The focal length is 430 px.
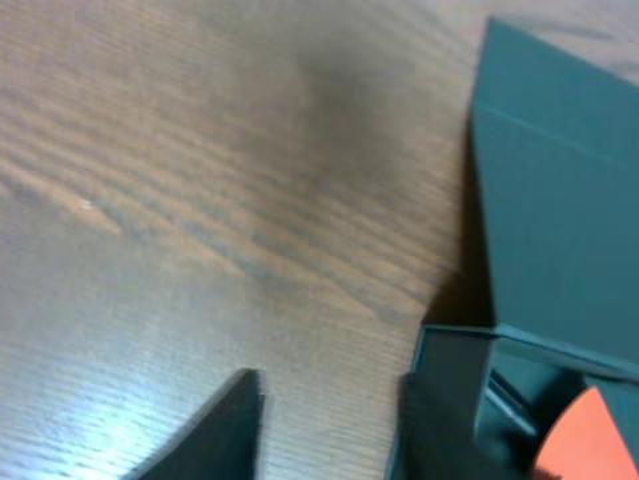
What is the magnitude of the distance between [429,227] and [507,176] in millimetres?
59

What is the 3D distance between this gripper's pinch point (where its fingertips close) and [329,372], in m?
0.174

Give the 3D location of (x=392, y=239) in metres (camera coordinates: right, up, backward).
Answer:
(0.048, 0.000, -0.284)

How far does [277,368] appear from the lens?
0.841 feet

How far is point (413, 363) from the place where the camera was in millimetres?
273

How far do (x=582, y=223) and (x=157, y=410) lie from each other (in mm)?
279

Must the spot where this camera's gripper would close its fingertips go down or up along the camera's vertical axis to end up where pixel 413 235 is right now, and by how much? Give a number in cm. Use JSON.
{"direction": "up", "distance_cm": 3.7}

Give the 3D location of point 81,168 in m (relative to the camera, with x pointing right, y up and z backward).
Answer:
(-0.135, 0.041, -0.249)

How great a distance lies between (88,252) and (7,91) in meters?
0.102

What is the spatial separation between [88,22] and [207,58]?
0.232ft

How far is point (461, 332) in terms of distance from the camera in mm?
233

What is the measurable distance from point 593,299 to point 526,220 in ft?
0.185

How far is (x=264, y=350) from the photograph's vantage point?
256 millimetres

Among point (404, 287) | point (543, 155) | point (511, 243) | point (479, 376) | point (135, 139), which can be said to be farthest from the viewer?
point (543, 155)

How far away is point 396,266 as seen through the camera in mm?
282

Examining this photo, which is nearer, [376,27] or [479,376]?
[479,376]

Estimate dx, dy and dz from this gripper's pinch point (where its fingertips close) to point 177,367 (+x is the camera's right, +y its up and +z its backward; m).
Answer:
(-0.082, -0.038, -0.150)

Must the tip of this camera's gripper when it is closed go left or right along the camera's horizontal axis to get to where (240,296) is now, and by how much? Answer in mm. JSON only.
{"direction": "left", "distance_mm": 49}

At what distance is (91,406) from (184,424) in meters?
0.050

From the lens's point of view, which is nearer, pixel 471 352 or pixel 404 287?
pixel 471 352

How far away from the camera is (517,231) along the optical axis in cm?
24.5

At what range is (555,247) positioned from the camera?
24.6 cm

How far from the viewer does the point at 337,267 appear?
10.75 inches

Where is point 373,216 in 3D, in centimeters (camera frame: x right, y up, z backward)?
(3.6, 1.5, -28.3)

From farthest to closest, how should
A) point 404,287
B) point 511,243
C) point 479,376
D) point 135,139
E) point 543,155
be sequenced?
point 543,155 > point 404,287 > point 135,139 > point 511,243 > point 479,376

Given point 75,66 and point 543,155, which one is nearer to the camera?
point 75,66

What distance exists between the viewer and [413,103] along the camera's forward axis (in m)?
0.302
